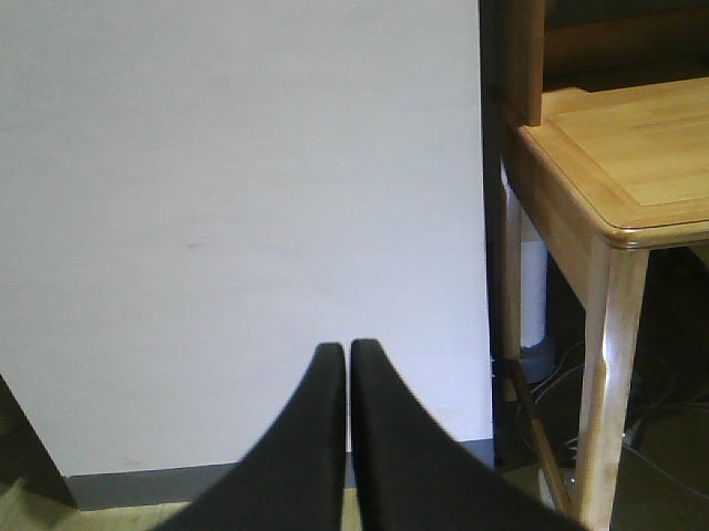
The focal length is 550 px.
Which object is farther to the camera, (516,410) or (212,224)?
(516,410)

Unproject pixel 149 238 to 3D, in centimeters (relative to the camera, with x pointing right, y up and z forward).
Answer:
(-29.8, 0.6, 84.6)

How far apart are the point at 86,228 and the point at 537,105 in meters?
0.68

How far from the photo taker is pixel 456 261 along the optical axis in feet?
2.85

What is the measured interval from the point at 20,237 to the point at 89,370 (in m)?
0.27

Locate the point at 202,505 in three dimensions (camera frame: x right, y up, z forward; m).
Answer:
(-0.016, -0.030, 0.063)

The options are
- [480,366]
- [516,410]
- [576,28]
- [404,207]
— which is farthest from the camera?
[516,410]

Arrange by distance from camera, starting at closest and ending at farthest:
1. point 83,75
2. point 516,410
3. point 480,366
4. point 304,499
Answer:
point 304,499, point 83,75, point 480,366, point 516,410

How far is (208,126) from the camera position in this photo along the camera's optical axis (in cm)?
75.6

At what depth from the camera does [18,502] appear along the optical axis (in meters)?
1.28

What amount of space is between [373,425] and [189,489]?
3.929 ft

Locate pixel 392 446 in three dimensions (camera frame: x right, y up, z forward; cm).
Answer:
(0.7, -2.8, 7.6)

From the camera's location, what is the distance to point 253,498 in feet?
0.21

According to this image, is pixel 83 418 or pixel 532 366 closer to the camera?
pixel 83 418

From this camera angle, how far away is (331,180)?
797 millimetres

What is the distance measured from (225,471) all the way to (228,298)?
1.404 ft

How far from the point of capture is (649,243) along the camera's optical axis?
513mm

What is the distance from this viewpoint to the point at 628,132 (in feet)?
2.27

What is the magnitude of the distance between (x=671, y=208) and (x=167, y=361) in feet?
2.62

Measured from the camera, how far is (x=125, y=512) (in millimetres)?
1128

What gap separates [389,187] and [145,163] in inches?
13.79

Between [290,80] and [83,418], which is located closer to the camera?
[290,80]

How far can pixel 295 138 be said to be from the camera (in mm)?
765
